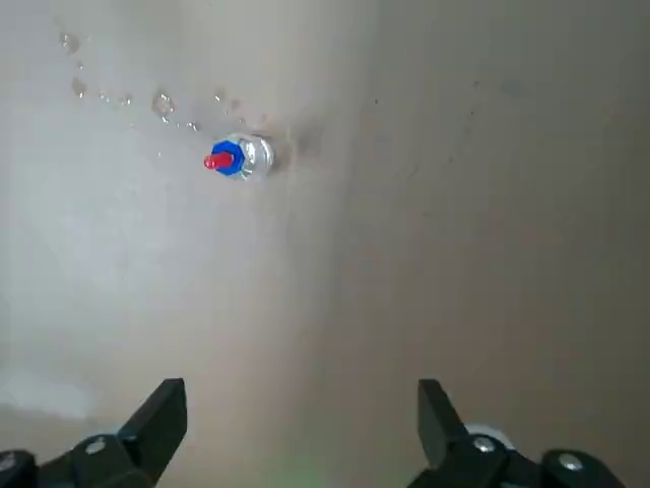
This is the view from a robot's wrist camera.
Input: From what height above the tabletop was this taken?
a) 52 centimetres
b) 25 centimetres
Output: a)
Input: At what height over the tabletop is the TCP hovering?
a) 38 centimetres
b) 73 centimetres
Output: a)
